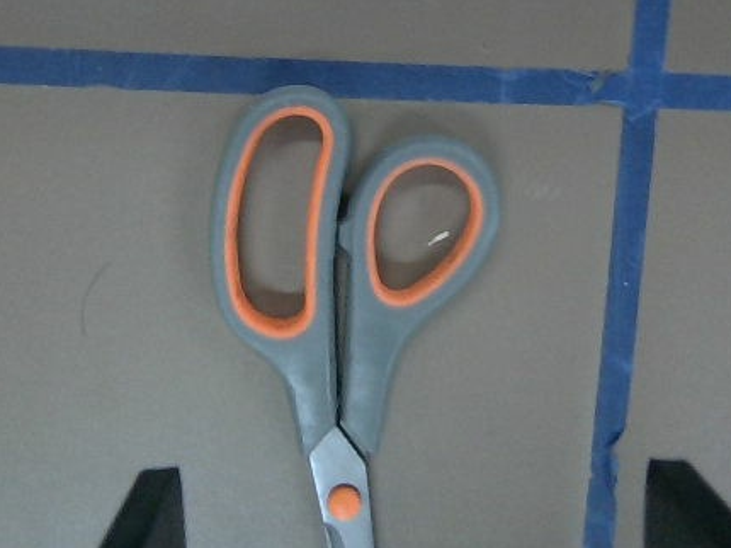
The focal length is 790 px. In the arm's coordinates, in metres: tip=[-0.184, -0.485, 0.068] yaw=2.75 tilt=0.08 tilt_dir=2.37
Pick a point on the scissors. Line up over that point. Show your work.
Scissors: at (340, 414)
Going straight down, the gripper lands at: (376, 371)
Error right in the image ~ -0.010 m
Error up in the image ~ -0.014 m
Image right, in the arm's axes = (cos(yaw), sin(yaw)) = (cos(2.75), sin(2.75)) = (-0.924, 0.382)
Image up, in the arm's axes = (-sin(yaw), cos(yaw)) = (-0.382, -0.924)
Move = error right * image right + error up * image up = -0.010 * (-0.924, 0.382) + (-0.014) * (-0.382, -0.924) = (0.015, 0.009) m
New position = tip + move = (-0.184, -0.485) + (0.015, 0.009) = (-0.169, -0.476) m
Length of the move = sqrt(0.015**2 + 0.009**2) = 0.017 m
Lined up before the move (within 0.02 m)? 0.017 < 0.02, so yes
